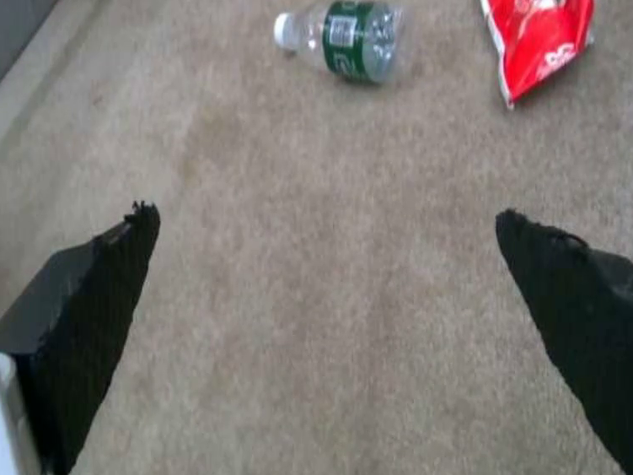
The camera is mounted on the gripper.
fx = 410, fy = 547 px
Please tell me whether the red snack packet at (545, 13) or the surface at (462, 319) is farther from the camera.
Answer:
The red snack packet at (545, 13) is the farther one.
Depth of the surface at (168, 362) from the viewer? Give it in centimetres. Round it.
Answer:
About 36 centimetres.
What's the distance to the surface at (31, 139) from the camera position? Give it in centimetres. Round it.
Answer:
The surface at (31, 139) sits about 60 centimetres away.
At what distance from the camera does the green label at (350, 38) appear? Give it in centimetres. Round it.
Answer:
It's 41 centimetres away.
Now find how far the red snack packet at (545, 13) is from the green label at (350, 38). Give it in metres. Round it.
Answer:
About 0.18 metres apart.
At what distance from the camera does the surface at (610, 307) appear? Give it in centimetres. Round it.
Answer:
The camera is 9 centimetres from the surface at (610, 307).
